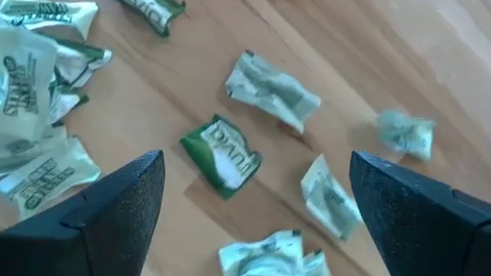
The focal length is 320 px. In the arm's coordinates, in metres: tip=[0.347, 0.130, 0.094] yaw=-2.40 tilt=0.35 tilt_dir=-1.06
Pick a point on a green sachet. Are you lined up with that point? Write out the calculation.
Green sachet: pixel (214, 144)
Going straight down, the gripper lands at: (234, 135)
Error right in the image: about -0.014 m
Error up in the image: about -0.006 m
Image right, in the arm's axes = (cos(yaw), sin(yaw)) = (cos(-2.40), sin(-2.40)) = (-0.737, -0.675)
Image up, in the arm's axes = (-sin(yaw), cos(yaw)) = (0.675, -0.737)
Move = error right * image right + error up * image up = -0.014 * (-0.737, -0.675) + (-0.006) * (0.675, -0.737) = (0.006, 0.014) m
Goal = tip + move = (0.347, 0.130) + (0.006, 0.014) = (0.353, 0.144) m
Distance to move = sqrt(0.006^2 + 0.014^2) = 0.015 m
Lined up (within 0.02 m)? 0.015 < 0.02, so yes
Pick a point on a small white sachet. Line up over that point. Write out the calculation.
Small white sachet: pixel (331, 205)
Going straight down, the gripper lands at: (234, 135)
Error right in the image: about 0.067 m
Error up in the image: about -0.049 m
Image right, in the arm's axes = (cos(yaw), sin(yaw)) = (cos(-2.40), sin(-2.40)) = (-0.737, -0.675)
Image up, in the arm's axes = (-sin(yaw), cos(yaw)) = (0.675, -0.737)
Move = error right * image right + error up * image up = 0.067 * (-0.737, -0.675) + (-0.049) * (0.675, -0.737) = (-0.082, -0.009) m
Goal = tip + move = (0.347, 0.130) + (-0.082, -0.009) = (0.265, 0.121) m
Distance to move = sqrt((-0.082)^2 + (-0.009)^2) = 0.082 m
Lined up to begin with (within 0.02 m)? 0.082 >= 0.02, so no
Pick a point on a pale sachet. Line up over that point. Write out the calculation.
Pale sachet: pixel (262, 87)
Going straight down, the gripper lands at: (234, 135)
Error right in the image: about 0.018 m
Error up in the image: about 0.031 m
Image right, in the arm's axes = (cos(yaw), sin(yaw)) = (cos(-2.40), sin(-2.40)) = (-0.737, -0.675)
Image up, in the arm's axes = (-sin(yaw), cos(yaw)) = (0.675, -0.737)
Move = error right * image right + error up * image up = 0.018 * (-0.737, -0.675) + 0.031 * (0.675, -0.737) = (0.008, -0.035) m
Goal = tip + move = (0.347, 0.130) + (0.008, -0.035) = (0.355, 0.095) m
Distance to move = sqrt(0.008^2 + (-0.035)^2) = 0.036 m
Lined up to begin with (within 0.02 m)? 0.036 >= 0.02, so no
